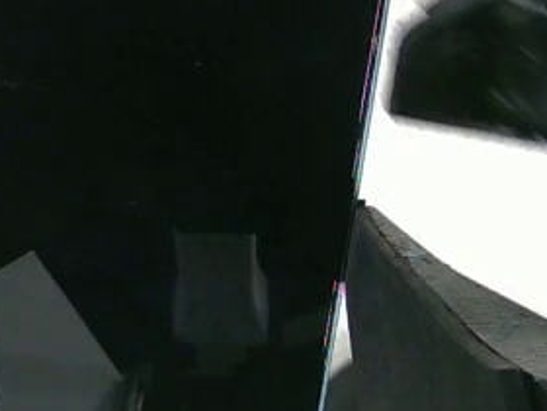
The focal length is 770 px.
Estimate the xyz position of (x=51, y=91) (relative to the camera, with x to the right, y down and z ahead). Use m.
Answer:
(-0.037, -0.019, 0.124)

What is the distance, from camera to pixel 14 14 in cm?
11.7

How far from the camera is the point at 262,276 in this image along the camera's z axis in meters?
0.146

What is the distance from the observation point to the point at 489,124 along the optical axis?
94 mm

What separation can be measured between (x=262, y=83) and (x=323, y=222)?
29 mm

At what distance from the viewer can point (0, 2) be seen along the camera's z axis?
0.116 m

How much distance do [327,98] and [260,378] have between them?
6.2cm

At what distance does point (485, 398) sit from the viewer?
81 millimetres

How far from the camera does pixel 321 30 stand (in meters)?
0.122

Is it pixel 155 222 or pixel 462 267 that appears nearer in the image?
pixel 155 222

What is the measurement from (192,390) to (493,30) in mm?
101

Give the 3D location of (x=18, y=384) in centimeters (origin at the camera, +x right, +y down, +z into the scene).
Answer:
(-5.3, 3.7, 15.7)

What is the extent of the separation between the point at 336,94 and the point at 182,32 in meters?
0.028

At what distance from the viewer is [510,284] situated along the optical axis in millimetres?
234

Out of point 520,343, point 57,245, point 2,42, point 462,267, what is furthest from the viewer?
point 462,267

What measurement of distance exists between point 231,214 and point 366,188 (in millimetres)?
79

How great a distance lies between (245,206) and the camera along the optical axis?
13.8cm

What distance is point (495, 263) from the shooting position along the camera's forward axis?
0.752ft

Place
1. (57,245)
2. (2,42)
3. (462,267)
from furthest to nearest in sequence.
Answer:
(462,267) > (57,245) > (2,42)

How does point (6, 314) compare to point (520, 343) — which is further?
point (6, 314)

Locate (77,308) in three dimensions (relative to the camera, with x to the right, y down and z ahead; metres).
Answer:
(-0.038, 0.020, 0.147)

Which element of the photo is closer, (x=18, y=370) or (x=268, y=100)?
(x=268, y=100)

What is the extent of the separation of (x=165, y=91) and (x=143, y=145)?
11 mm
